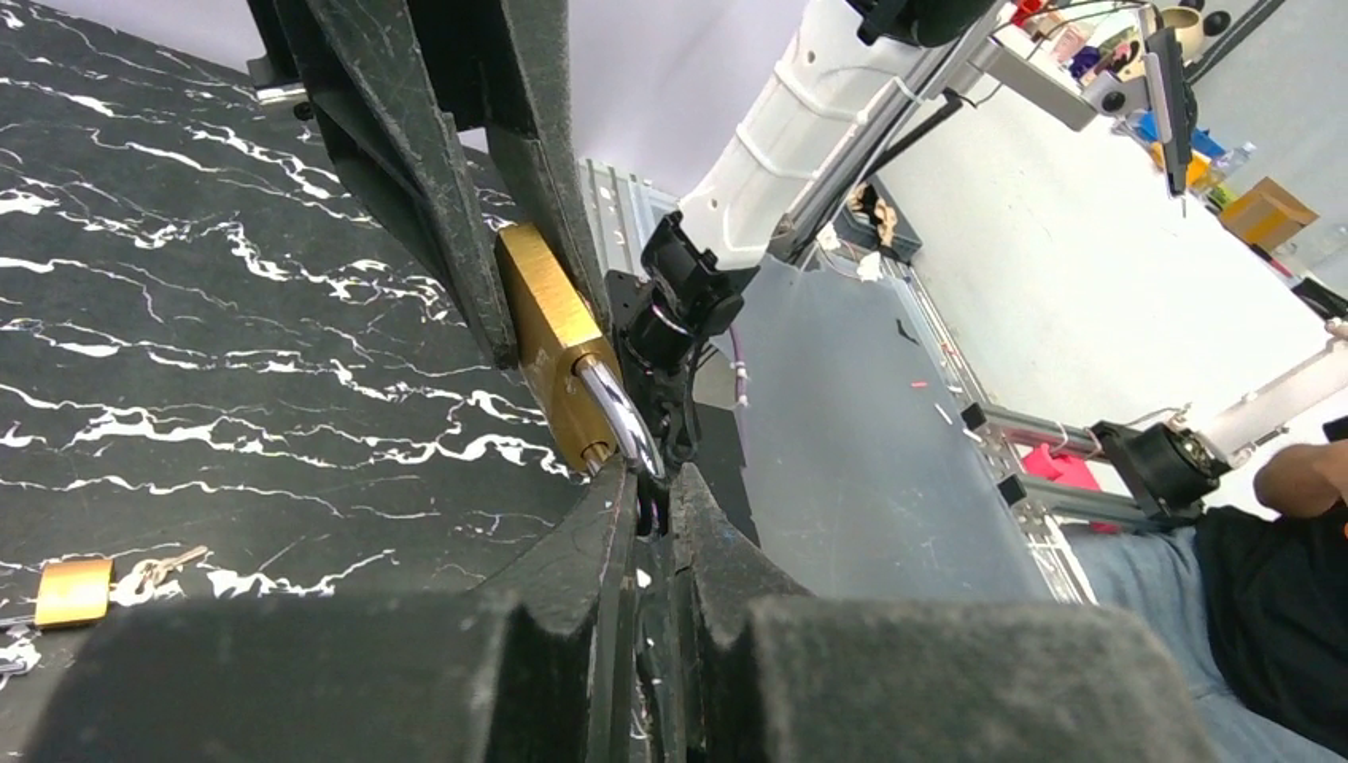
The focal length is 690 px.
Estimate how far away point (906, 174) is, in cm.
310.8
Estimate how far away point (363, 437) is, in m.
0.456
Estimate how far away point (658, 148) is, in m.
0.810
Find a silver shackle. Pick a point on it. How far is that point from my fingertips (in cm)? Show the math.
Where the fingertips would meet: pixel (650, 470), depth ~ 14.9 cm
Silver shackle: pixel (620, 417), depth ~ 13.3 cm
Forward = object depth - fingertip depth = 13.3 - 14.9 = -1.6 cm
Right of the fingertips ~ -0.6 cm
Down from the fingertips ~ -1.2 cm
Straight-line distance = sqrt(forward**2 + right**2 + down**2) = sqrt((-1.6)**2 + (-0.6)**2 + (-1.2)**2) = 2.1 cm
